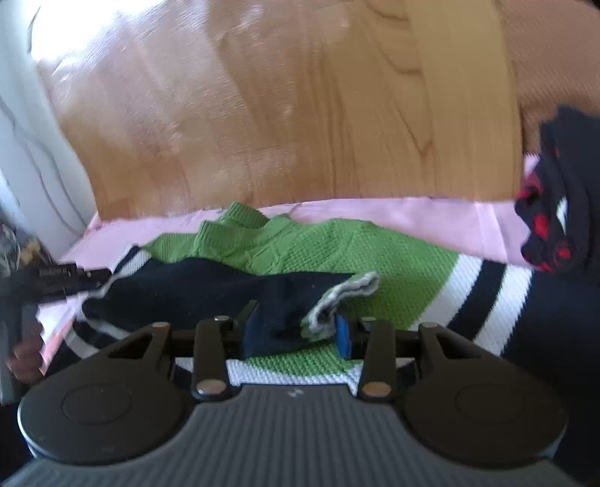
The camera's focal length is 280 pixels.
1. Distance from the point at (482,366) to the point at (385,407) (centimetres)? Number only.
3.2
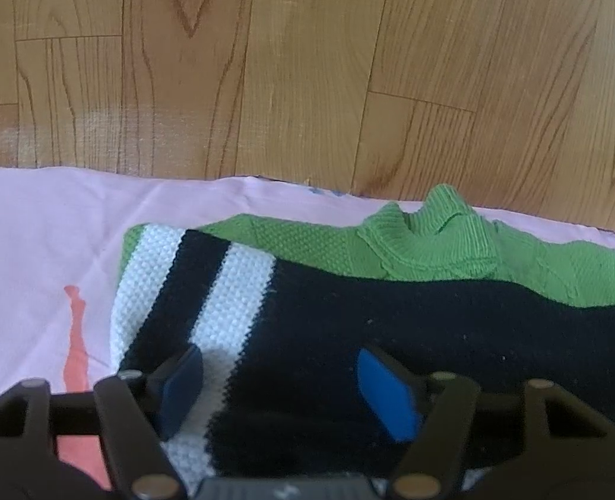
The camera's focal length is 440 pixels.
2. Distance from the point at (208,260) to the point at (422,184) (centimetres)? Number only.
21.0
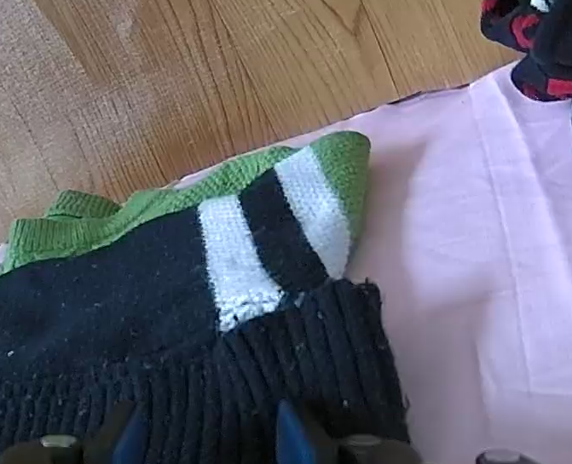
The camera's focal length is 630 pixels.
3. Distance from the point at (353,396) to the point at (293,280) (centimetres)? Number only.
6.1
